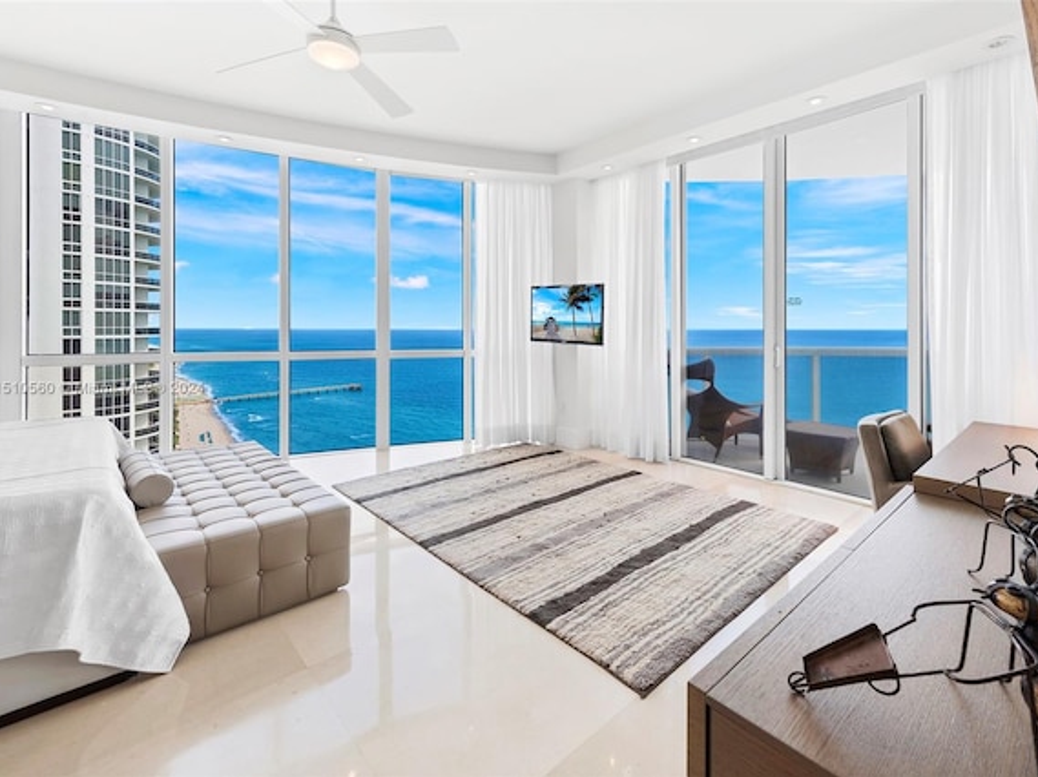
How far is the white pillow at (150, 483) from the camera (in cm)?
227.5
